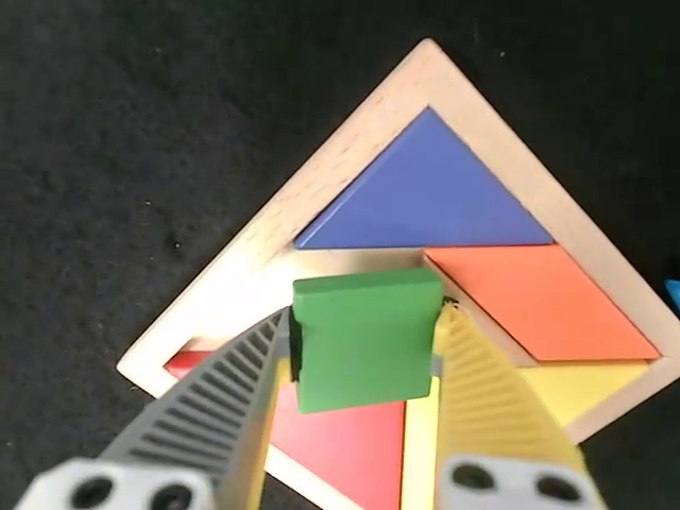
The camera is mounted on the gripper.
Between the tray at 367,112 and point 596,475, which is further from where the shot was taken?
point 596,475
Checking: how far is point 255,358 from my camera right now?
about 10.6 centimeters
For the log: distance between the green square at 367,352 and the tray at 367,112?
about 5.8 centimeters
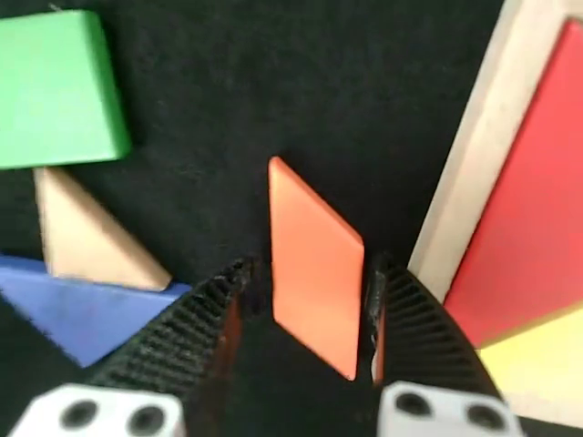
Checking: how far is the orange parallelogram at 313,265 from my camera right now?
about 12.0 centimeters
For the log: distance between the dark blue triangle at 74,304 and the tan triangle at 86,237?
about 2.6 centimeters
